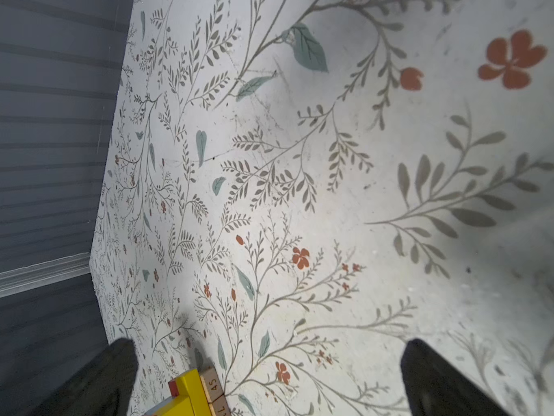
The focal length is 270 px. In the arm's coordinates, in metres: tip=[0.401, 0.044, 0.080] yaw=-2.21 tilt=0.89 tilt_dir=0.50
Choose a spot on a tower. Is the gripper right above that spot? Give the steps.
Tower: pixel (184, 413)
Spot straight below the gripper: (367, 288)
Gap right in the image ~ -0.157 m
Gap up in the image ~ -0.158 m
Image right, in the arm's axes = (cos(yaw), sin(yaw)) = (cos(-2.21), sin(-2.21)) = (-0.597, -0.803)
Image up, in the arm's axes = (-sin(yaw), cos(yaw)) = (0.803, -0.597)
Move = gap right * image right + gap up * image up = -0.157 * (-0.597, -0.803) + (-0.158) * (0.803, -0.597) = (-0.033, 0.220) m
Target = tip + move = (0.401, 0.044) + (-0.033, 0.220) = (0.368, 0.264) m
Distance to move = sqrt((-0.033)**2 + 0.220**2) = 0.222 m
Lined up (within 0.02 m)? 0.222 >= 0.02, so no
